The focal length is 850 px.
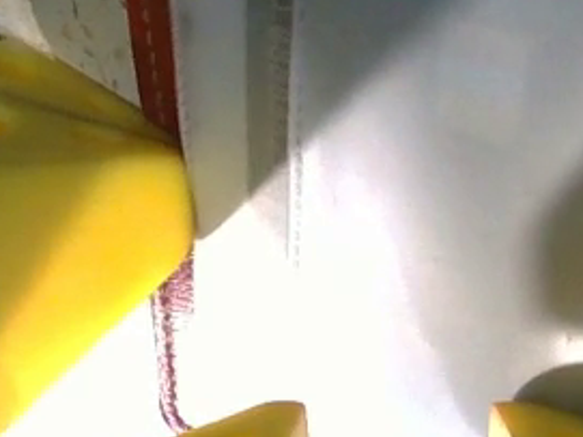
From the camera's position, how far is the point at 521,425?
0.272ft

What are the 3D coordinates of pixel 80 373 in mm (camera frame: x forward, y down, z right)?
(170, 29, -40)

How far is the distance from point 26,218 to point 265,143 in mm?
26

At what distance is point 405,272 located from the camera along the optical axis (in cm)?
9.1

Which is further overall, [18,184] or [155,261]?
[155,261]

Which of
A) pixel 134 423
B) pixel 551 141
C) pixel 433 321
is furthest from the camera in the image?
pixel 134 423

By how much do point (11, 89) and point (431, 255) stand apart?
5.4 cm

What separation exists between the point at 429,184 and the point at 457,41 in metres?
0.02

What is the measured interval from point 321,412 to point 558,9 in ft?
0.23

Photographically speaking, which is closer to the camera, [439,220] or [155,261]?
[439,220]

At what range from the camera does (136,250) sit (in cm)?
10.5

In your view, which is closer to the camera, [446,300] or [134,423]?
[446,300]

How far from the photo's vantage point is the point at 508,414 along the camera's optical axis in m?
0.09

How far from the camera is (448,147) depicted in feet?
0.26

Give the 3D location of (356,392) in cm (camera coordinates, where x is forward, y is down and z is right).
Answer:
(10.9, 2.2, 0.8)

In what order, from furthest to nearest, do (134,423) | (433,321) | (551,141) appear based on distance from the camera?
(134,423) > (433,321) > (551,141)

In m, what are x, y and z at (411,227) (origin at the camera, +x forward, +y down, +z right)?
(0.087, 0.001, 0.013)

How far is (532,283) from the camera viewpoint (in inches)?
3.17

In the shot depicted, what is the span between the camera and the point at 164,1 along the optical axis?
0.10 m

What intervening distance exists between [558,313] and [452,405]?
0.02m

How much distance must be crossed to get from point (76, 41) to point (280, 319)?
0.157 feet

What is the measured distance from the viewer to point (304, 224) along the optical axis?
0.10 m

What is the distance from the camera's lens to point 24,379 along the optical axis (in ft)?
0.31
